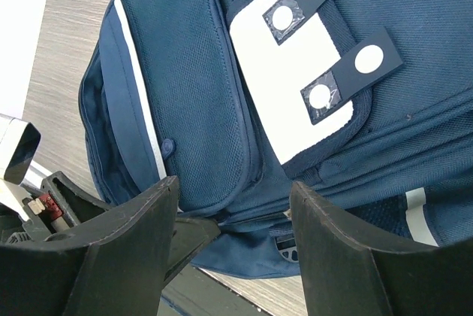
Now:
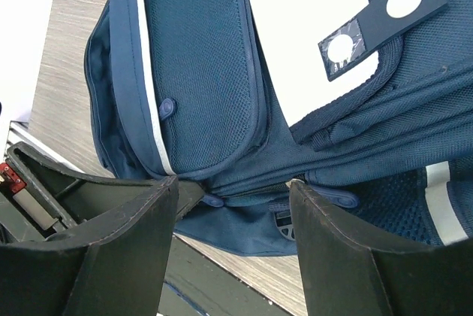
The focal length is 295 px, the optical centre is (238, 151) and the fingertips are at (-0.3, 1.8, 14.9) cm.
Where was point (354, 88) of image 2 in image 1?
[335, 131]
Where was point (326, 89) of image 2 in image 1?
[310, 131]
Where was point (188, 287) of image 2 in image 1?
[179, 297]
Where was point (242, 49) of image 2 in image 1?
[230, 97]
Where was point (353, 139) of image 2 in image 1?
[339, 174]
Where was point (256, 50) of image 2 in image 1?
[243, 97]
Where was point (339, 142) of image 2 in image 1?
[327, 177]
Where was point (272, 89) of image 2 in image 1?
[262, 130]
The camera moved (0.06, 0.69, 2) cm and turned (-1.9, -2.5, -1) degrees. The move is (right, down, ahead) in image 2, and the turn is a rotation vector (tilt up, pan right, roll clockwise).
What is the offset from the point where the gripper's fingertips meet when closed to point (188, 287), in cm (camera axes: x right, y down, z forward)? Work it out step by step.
Match in image 1: (179, 297)
Lens distortion: small
Corrected for the turn = (179, 297) rotated by (1.9, 2.5, 1) degrees = (191, 283)
Parallax in y = 283 − 287 = -4 px, too small to triangulate
Estimated depth ≈ 34.1 cm
Right of the camera = (x − centre x) × depth ÷ focal length = (188 − 238) × 34.1 ÷ 295 = -5.8 cm
Down from the camera = (y − centre y) × depth ÷ focal length = (287 − 151) × 34.1 ÷ 295 = 15.7 cm
From the fingertips = (right, down, depth) − fingertips = (-5.8, 15.7, 34.1) − (-0.3, 1.8, 14.9) = (-5.5, 13.9, 19.2) cm
If I closed now, would that point be between the fingertips? no
